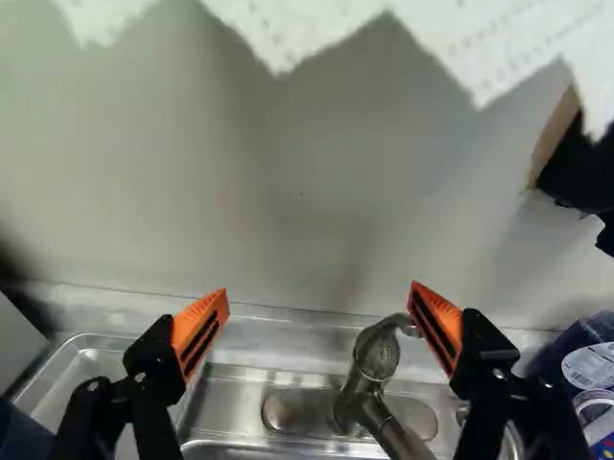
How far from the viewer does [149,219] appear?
285mm

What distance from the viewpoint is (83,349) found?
1.216ft

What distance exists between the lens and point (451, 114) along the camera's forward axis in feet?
0.675

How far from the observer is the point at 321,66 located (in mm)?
191

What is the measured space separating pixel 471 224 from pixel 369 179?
0.137m

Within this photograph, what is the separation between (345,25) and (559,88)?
19.2 cm

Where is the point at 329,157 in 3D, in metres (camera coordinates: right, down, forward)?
(0.014, -0.083, 0.233)

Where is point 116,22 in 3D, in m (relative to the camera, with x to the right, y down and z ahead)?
(-0.162, -0.176, 0.177)

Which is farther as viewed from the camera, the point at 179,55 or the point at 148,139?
the point at 148,139

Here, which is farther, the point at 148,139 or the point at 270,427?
the point at 270,427

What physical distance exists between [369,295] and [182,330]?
27.1cm

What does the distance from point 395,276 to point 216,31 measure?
0.325 m

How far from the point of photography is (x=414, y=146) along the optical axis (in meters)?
0.223

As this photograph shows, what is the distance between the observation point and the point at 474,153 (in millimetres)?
224

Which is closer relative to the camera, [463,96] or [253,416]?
[463,96]

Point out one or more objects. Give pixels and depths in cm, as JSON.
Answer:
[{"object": "tray", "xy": [59, 369], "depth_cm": 33.8}]

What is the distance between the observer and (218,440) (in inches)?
12.01

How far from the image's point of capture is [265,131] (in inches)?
8.71
